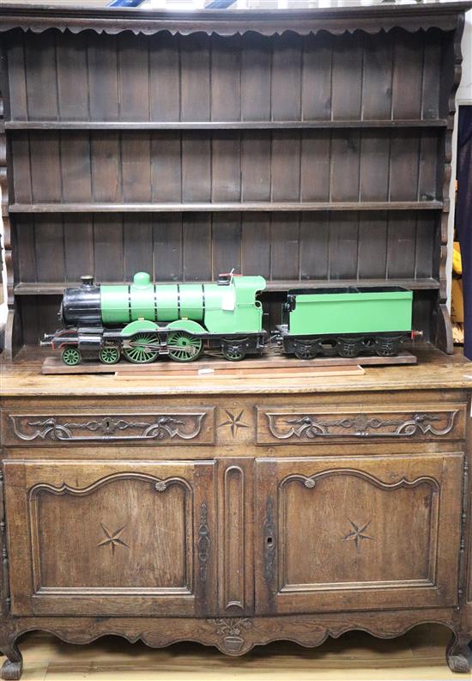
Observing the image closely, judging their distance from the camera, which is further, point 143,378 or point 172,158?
point 172,158

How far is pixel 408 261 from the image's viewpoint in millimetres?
2977

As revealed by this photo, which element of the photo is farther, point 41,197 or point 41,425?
point 41,197

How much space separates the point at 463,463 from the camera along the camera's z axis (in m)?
2.45

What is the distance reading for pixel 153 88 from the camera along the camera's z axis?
2812mm

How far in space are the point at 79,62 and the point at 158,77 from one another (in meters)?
0.30

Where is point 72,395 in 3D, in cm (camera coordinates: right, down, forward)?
(-52, 17, 234)

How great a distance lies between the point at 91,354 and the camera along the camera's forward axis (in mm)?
2561

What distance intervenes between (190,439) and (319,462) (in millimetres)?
428

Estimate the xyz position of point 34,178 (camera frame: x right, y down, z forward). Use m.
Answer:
(-0.78, -0.63, 2.85)

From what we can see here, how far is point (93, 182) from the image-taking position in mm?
2863

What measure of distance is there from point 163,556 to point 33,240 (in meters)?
1.32

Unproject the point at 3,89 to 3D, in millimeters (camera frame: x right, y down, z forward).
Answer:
(-845, -912, 2688)

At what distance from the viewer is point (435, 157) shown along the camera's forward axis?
2.89 meters

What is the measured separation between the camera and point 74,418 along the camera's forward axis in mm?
2375

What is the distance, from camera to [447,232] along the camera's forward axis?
281cm

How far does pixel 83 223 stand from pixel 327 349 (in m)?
1.08

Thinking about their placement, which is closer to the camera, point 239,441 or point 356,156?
point 239,441

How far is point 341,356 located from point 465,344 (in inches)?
31.0

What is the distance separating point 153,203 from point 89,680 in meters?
1.74

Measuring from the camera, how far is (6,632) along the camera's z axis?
2.49 meters
